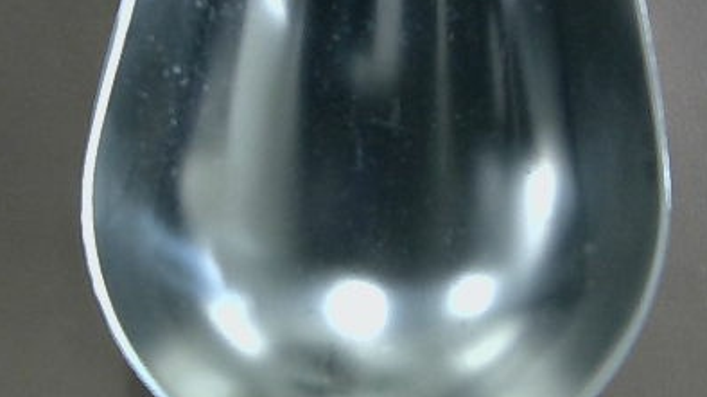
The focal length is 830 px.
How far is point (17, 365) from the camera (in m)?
0.19
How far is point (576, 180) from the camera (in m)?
0.16
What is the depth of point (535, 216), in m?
0.17
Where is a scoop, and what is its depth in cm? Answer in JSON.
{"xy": [375, 180], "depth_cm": 16.9}
